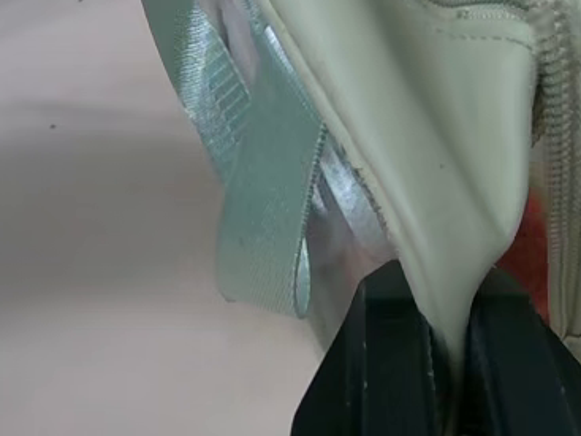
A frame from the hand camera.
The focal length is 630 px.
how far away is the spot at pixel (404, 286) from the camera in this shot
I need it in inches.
3.0in

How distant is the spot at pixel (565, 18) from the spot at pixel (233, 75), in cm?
10.5cm

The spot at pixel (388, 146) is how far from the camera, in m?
0.078m

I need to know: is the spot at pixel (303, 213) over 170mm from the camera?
no

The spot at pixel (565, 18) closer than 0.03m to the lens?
no

